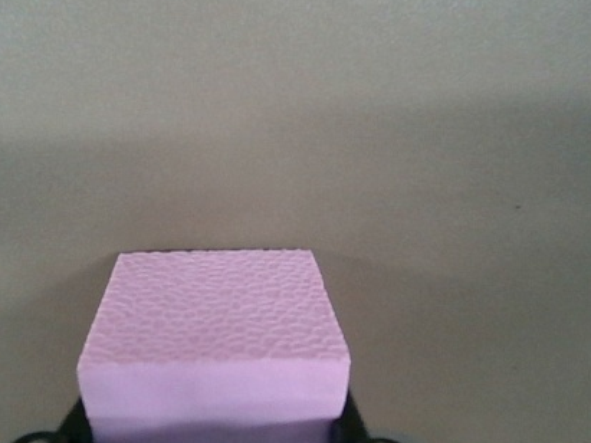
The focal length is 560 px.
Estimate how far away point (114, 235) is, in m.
0.17
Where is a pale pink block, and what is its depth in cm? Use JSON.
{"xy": [214, 363], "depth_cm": 11.3}
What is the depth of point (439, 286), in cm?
17.8
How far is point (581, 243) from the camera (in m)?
0.18
